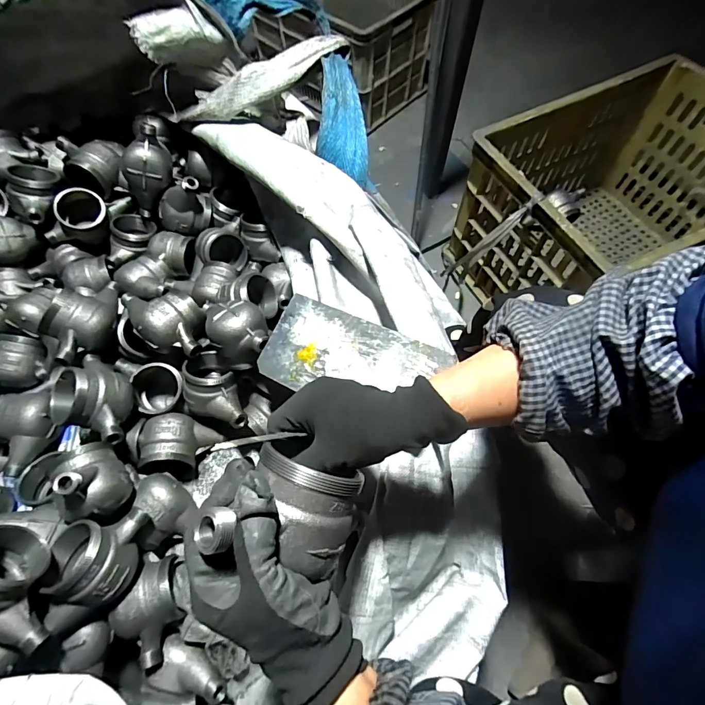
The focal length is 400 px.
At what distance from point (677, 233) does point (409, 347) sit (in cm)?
87.5

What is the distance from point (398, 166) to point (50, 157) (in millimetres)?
803

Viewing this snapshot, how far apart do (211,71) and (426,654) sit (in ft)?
2.989

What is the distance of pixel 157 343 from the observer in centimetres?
59.7

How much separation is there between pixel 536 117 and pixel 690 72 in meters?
0.349

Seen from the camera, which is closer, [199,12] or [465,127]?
[199,12]

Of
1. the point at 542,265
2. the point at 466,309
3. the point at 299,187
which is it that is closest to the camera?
the point at 299,187

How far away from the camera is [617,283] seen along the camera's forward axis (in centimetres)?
29.8

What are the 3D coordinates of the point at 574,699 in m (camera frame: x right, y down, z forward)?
(0.189, 0.295, 0.340)

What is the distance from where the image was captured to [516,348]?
0.307 m

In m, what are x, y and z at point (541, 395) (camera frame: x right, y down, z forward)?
(0.135, 0.031, 0.285)

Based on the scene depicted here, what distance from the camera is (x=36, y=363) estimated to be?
68.1cm

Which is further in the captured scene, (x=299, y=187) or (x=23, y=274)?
(x=23, y=274)

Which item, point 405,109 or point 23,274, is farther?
point 405,109

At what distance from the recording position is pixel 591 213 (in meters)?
1.020

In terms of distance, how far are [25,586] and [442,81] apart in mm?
1028

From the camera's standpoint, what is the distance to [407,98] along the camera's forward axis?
1236 mm

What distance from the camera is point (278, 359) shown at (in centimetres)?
52.7

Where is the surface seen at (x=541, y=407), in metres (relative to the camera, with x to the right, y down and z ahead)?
(0.136, 0.040, 0.287)

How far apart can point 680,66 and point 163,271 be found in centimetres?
107.2

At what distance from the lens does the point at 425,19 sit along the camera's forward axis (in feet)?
3.526

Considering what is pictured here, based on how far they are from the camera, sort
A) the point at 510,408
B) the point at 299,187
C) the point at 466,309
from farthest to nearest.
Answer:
1. the point at 466,309
2. the point at 299,187
3. the point at 510,408

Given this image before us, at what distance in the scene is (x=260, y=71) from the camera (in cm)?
66.2
